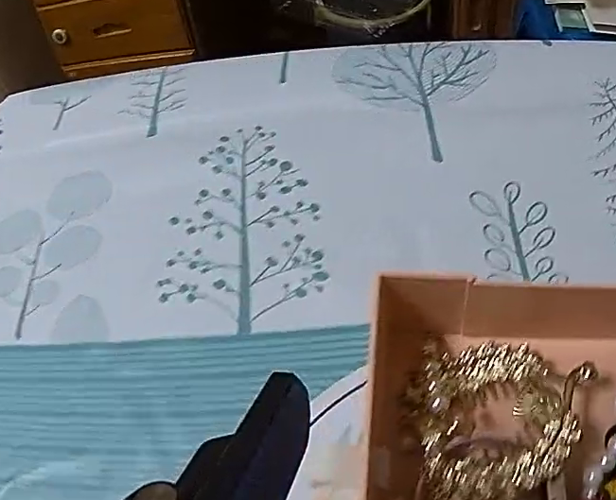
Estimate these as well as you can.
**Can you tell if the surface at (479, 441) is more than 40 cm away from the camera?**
No.

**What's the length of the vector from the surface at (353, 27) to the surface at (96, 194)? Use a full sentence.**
The actual distance between the surface at (353, 27) and the surface at (96, 194) is close to 87.1 cm.

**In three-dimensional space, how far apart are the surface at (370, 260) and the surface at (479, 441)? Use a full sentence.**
The distance from the surface at (370, 260) to the surface at (479, 441) is 10.3 cm.

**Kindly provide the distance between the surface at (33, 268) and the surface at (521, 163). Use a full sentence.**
distance from the surface at (33, 268) to the surface at (521, 163) is roughly 27.3 cm

